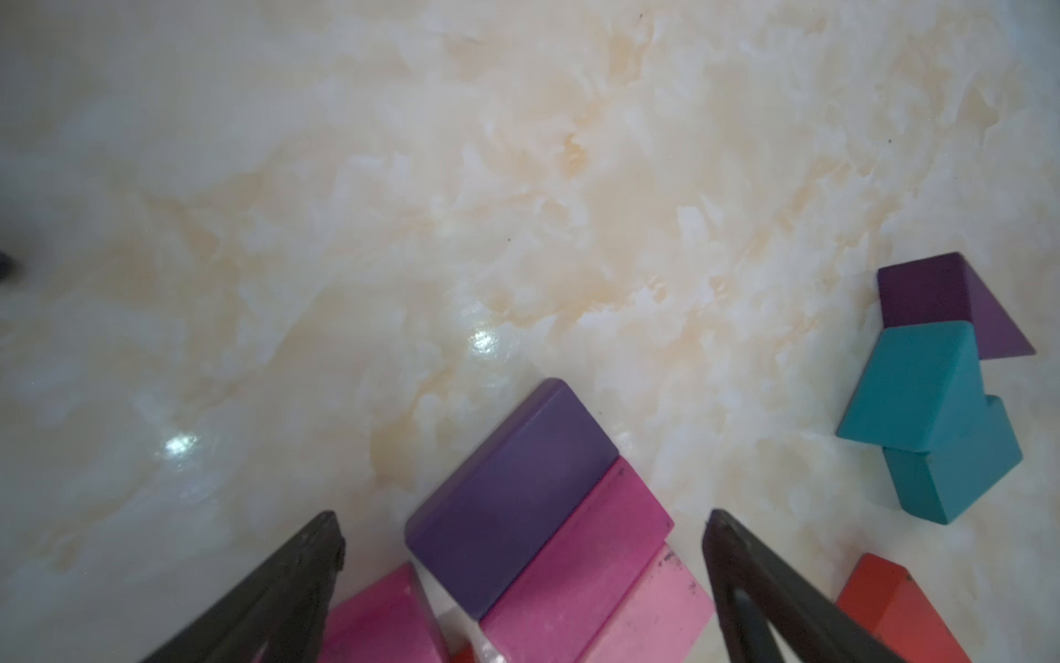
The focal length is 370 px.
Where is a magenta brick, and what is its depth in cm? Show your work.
Pixel: (561, 599)
Endpoints: (547, 543), (618, 604)
Apparent size = sqrt((618 - 547)**2 + (604 - 543)**2) = 94 px
Real size ~ 2.9 cm
Distance = focal length * real size / apparent size = 370 * 2.9 / 94 = 11.4 cm
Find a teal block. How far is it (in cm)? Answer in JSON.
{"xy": [918, 399], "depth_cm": 14.2}
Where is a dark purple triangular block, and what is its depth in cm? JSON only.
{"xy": [933, 288], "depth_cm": 15.7}
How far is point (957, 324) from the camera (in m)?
0.148
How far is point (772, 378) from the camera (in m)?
0.153
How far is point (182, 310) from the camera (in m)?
0.100
